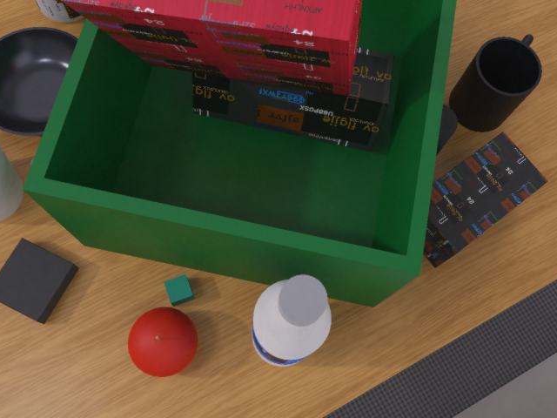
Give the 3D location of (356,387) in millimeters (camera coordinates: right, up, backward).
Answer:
(76, -174, -566)

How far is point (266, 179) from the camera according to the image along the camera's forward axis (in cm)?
62.4

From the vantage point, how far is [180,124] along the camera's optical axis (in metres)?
0.64

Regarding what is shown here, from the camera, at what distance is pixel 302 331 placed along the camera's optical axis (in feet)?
1.30

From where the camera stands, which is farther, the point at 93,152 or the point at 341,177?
the point at 341,177

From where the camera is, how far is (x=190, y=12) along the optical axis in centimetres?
37.5

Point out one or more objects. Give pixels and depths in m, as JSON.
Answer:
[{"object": "box", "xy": [477, 197], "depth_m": 0.558}, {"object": "bottle", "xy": [291, 320], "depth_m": 0.357}, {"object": "mug", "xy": [504, 74], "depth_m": 0.648}, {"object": "cube", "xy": [178, 290], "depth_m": 0.564}]

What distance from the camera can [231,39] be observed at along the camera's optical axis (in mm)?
410

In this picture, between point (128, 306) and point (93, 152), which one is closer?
point (93, 152)

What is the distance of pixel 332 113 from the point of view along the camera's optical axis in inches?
22.96

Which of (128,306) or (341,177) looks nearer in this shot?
(128,306)

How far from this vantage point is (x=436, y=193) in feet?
1.83

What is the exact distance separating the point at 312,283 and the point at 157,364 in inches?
8.60

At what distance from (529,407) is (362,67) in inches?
32.36

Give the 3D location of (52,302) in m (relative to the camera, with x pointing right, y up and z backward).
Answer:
(-0.216, -0.089, -0.564)

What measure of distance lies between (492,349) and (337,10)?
124.1 centimetres

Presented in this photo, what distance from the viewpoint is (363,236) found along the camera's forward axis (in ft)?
2.00

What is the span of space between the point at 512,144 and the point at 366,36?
0.22m
